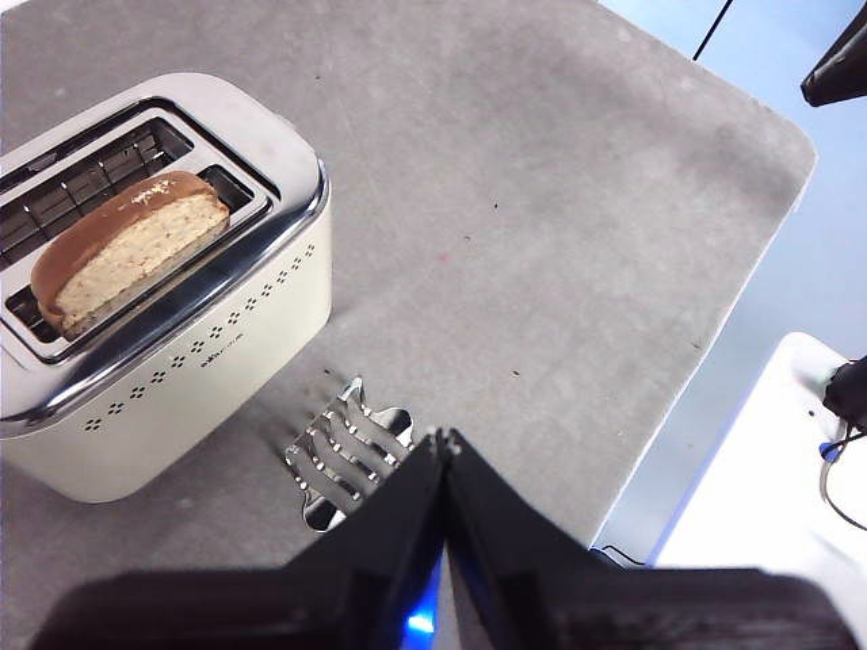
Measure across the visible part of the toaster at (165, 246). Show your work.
Real span: about 27.1 cm
Opposite edges: (165, 76), (165, 467)
Span in pixels = 467 - 76 = 391 px
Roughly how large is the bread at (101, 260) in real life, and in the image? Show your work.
Real span: about 10.5 cm
Opposite edges: (39, 306), (207, 185)
Span in pixels = sqrt((207 - 39)^2 + (306 - 185)^2) = 207 px
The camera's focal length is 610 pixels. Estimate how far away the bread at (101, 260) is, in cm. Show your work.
Depth = focal length * real span / span in pixels = 610 * 10.5 / 207 = 30.9 cm
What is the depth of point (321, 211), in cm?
39.2
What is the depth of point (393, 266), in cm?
58.6
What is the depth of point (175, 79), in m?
0.416
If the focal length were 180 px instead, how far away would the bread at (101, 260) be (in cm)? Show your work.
Depth = focal length * real span / span in pixels = 180 * 10.5 / 207 = 9.1 cm
